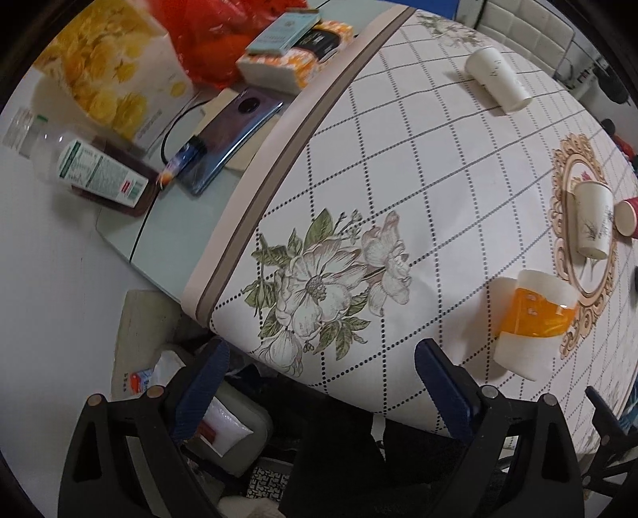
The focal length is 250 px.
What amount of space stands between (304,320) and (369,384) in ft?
0.30

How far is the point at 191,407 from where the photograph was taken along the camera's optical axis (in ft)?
0.23

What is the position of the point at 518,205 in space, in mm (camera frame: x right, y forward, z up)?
(235, 213, 78)

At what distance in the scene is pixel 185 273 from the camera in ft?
0.85

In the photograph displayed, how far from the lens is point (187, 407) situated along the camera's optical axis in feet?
0.22

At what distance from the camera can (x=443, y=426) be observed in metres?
0.20

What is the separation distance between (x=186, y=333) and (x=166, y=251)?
0.59 m

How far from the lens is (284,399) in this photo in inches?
29.93

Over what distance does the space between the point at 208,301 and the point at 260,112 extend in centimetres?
23.6

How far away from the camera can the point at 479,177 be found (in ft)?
0.73

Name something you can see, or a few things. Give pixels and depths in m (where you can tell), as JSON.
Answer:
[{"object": "yellow flowered box", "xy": [116, 75]}, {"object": "red cup", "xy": [627, 217]}, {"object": "phone", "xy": [227, 132], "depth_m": 0.258}, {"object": "patterned table", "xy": [398, 167], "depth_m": 0.235}, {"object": "red bag", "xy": [223, 36]}, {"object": "orange band", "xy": [533, 323]}]

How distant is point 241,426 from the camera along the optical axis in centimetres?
50.8

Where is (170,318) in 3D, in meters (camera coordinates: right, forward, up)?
(-0.467, 0.650, -0.147)

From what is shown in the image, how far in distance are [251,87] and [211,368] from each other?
0.34 m

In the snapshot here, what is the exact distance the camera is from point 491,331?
0.21 m

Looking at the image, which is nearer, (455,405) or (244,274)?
(455,405)

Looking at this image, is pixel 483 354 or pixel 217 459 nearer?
pixel 483 354

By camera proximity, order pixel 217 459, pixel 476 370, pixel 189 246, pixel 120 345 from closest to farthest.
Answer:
pixel 476 370, pixel 189 246, pixel 120 345, pixel 217 459
